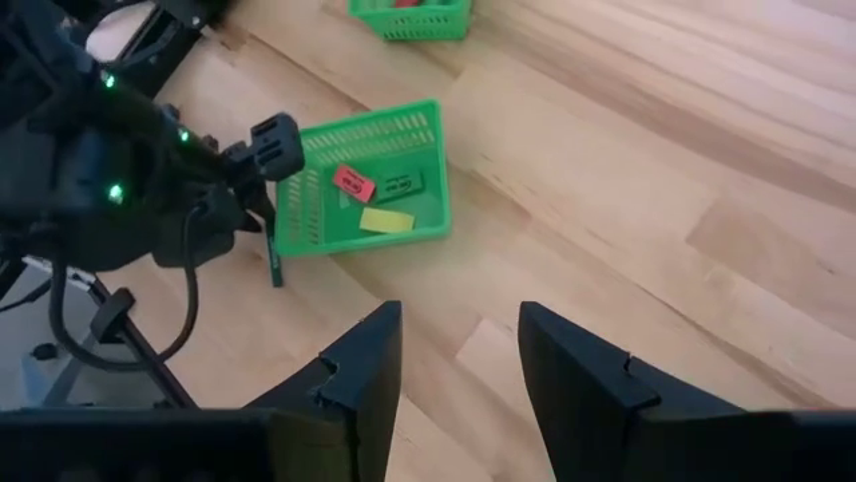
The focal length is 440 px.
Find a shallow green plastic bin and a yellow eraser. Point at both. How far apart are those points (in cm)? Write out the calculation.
Shallow green plastic bin: at (447, 24), depth ≈ 39.9 cm
Yellow eraser: at (381, 221), depth ≈ 39.7 cm
Difference in the image plane ≈ 19.2 cm
Depth difference = 39.9 - 39.7 = 0.2 cm
Straight-line distance = √(difference in the image plane² + depth difference²) = √(19.2² + 0.2²) = 19.2 cm
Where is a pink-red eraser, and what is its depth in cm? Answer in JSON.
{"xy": [352, 182], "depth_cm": 41.5}
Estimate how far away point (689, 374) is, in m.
0.306
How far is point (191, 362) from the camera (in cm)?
43.5
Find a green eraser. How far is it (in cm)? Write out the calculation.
Pixel: (399, 185)
Opposite edges: (376, 191), (421, 178)
Size in pixels = √((421 - 376)² + (191 - 178)²) = 47 px
Real size ≈ 4.5 cm
Distance from the camera = focal length × real size / size in pixels = 440 × 4.5 / 47 = 42.1 cm
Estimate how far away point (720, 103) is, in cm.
34.0
